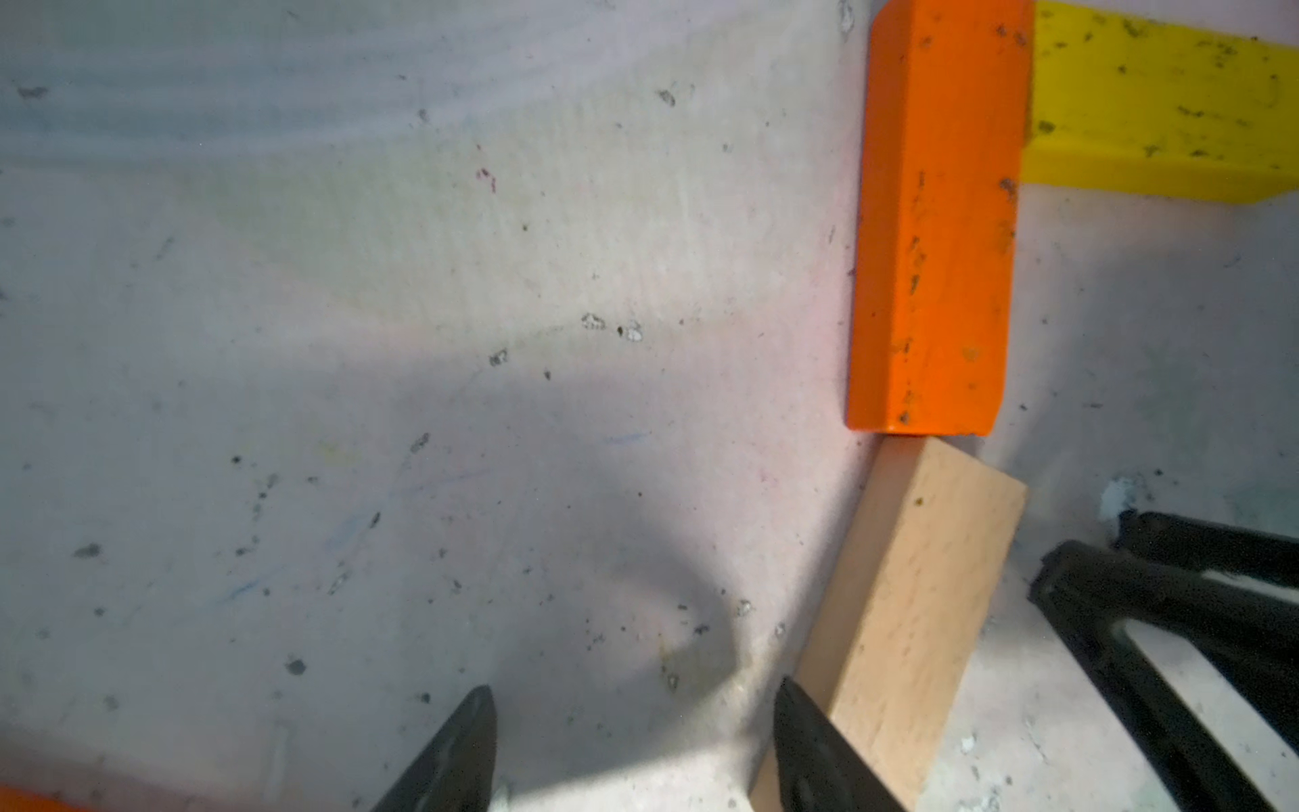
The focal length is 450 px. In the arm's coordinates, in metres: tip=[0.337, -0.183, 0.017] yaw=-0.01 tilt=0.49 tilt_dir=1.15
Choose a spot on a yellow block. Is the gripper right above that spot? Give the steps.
Yellow block: at (1166, 108)
Going straight down, the gripper lands at: (633, 684)
Error right in the image ≈ 0.118 m
Error up in the image ≈ 0.116 m
Image right, in the arm's axes = (cos(yaw), sin(yaw)) = (cos(-0.01), sin(-0.01)) = (1.000, -0.010)
Image up, in the arm's axes = (-sin(yaw), cos(yaw)) = (0.010, 1.000)
Move = error right * image right + error up * image up = 0.118 * (1.000, -0.010) + 0.116 * (0.010, 1.000) = (0.119, 0.115) m
New position = tip + move = (0.337, -0.183) + (0.119, 0.115) = (0.456, -0.068) m
Length of the move = sqrt(0.119^2 + 0.115^2) = 0.165 m
Lined up (within 0.02 m)? 0.165 >= 0.02, so no
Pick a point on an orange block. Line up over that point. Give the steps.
Orange block: at (949, 49)
Going straight down, the gripper lands at: (633, 684)
Error right in the image ≈ 0.063 m
Error up in the image ≈ 0.122 m
Image right, in the arm's axes = (cos(yaw), sin(yaw)) = (cos(-0.01), sin(-0.01)) = (1.000, -0.010)
Image up, in the arm's axes = (-sin(yaw), cos(yaw)) = (0.010, 1.000)
Move = error right * image right + error up * image up = 0.063 * (1.000, -0.010) + 0.122 * (0.010, 1.000) = (0.064, 0.121) m
New position = tip + move = (0.337, -0.183) + (0.064, 0.121) = (0.401, -0.062) m
Length of the move = sqrt(0.064^2 + 0.121^2) = 0.137 m
Lined up already (within 0.02 m)? 0.137 >= 0.02, so no
